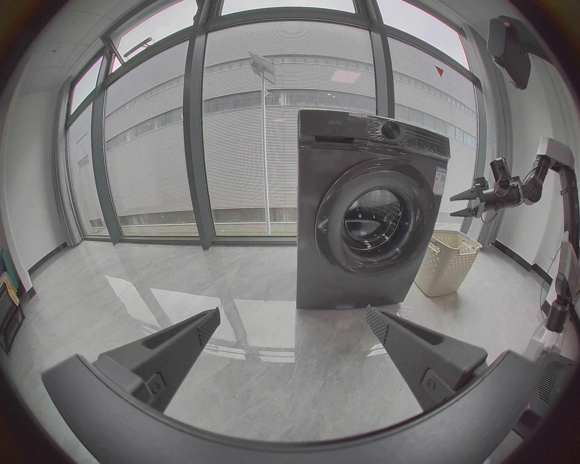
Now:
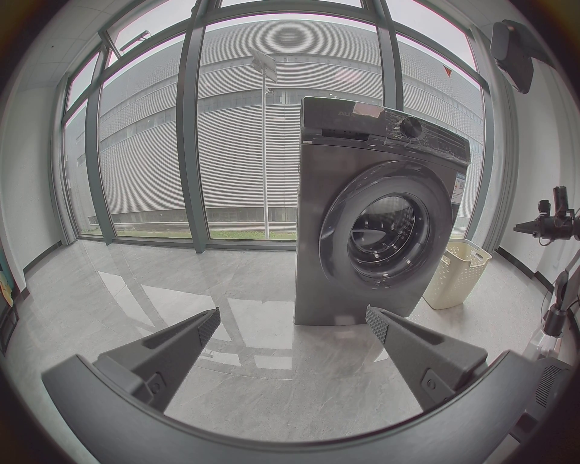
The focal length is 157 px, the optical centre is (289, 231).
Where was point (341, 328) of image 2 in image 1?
[340, 312]
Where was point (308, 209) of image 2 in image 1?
[306, 203]
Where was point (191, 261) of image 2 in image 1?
[198, 256]
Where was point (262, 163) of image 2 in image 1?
[262, 164]
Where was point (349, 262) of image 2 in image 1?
[343, 249]
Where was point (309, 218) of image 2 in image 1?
[307, 213]
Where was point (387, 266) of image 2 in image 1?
[379, 253]
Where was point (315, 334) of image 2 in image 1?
[316, 317]
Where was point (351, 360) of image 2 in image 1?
[349, 340]
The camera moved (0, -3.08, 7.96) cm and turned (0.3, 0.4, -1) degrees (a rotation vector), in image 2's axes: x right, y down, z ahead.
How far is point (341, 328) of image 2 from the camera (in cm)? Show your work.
In image 1: (340, 312)
Lens distortion: too large to triangulate
Depth ≈ 62.6 cm
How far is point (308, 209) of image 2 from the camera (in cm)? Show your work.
In image 1: (306, 203)
Lens distortion: small
Corrected for the turn = (306, 203) rotated by (-0.3, -0.4, 1) degrees = (305, 204)
Shift in y = 204 − 209 = -5 px, too small to triangulate
Depth ≈ 42.0 cm
